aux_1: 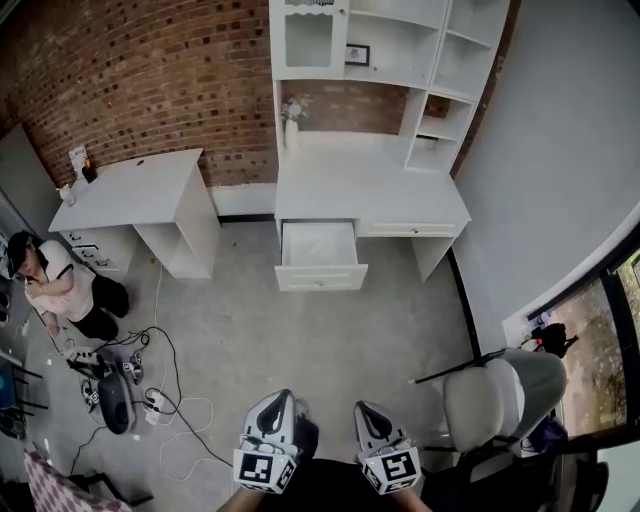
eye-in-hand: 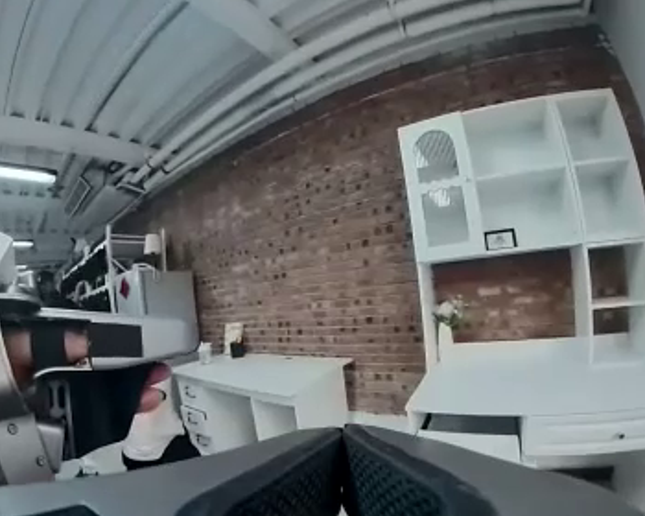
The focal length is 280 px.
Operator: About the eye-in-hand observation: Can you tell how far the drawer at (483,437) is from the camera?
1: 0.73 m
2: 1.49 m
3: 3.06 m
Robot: 1
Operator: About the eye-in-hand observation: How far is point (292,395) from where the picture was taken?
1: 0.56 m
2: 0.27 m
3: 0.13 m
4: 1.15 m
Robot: 4
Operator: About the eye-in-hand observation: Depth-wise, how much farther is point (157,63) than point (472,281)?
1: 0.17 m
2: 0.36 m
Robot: 2
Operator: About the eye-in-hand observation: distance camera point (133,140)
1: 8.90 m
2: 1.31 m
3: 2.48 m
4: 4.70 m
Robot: 3
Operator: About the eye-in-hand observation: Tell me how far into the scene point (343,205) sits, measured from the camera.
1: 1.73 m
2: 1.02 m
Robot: 1
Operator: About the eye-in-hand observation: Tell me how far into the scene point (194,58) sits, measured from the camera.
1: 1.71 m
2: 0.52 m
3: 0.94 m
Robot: 1
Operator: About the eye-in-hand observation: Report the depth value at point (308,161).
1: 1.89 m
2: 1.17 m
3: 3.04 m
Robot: 1
